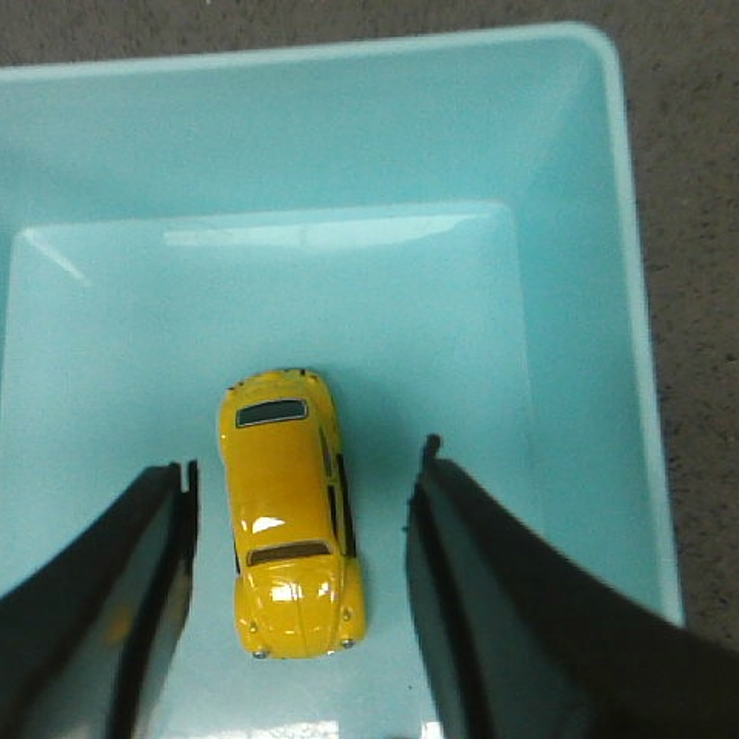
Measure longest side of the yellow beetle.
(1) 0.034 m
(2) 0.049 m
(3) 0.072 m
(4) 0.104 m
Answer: 4
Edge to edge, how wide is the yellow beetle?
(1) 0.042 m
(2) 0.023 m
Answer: 1
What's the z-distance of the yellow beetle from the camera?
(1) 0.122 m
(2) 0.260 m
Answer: 2
